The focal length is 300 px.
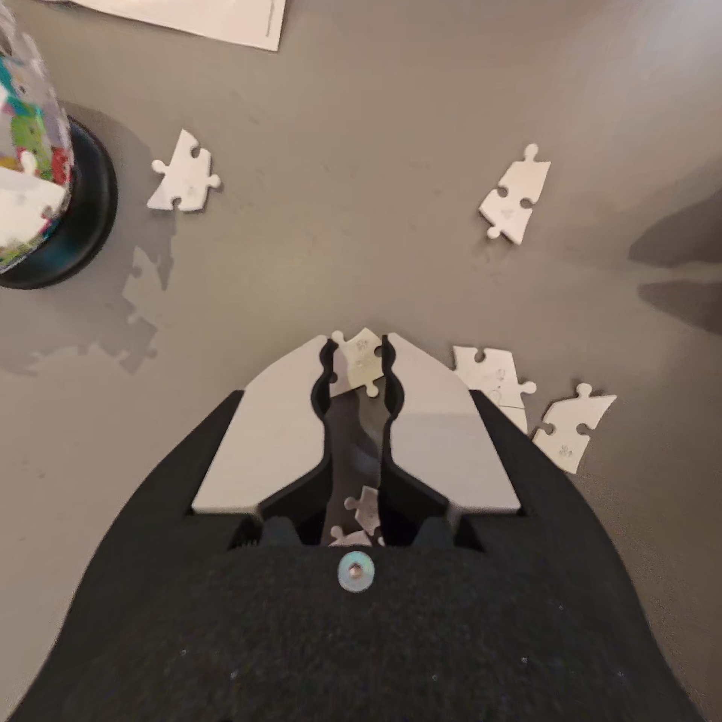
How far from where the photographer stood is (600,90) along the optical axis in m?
0.14

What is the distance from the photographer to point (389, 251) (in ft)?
0.48

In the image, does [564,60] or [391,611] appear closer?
[391,611]

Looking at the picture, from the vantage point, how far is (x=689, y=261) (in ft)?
0.46

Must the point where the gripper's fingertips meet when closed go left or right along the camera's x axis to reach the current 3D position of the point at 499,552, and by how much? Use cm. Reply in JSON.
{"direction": "right", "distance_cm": 2.6}

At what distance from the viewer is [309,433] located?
7.9cm

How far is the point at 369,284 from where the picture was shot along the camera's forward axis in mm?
146

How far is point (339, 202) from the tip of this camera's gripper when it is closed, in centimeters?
6.8

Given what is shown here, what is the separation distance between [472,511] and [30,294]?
0.22 metres

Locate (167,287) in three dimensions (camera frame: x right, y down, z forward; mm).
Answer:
(-96, -36, 150)

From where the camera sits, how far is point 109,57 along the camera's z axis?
152 millimetres

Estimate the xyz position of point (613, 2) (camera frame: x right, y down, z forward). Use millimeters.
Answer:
(120, -170, 144)

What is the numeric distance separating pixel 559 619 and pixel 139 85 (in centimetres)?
24.8

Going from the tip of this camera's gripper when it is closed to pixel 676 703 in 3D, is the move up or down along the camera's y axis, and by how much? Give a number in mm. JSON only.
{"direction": "down", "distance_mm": 55}

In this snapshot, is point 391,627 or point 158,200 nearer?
point 391,627

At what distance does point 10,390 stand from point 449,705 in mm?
220

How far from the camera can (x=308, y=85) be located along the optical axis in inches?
5.85

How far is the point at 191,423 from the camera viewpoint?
148 mm

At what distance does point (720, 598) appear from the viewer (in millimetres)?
138

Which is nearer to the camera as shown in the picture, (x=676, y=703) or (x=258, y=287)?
(x=676, y=703)

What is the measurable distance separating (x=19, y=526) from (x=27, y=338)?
0.306ft

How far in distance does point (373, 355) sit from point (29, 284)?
171 millimetres

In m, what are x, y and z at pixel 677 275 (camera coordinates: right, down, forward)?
(0.147, -0.040, 0.141)

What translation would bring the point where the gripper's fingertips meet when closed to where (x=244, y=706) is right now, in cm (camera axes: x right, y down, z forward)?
(-1.3, 5.2, -10.6)

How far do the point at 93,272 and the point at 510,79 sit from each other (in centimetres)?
22.4
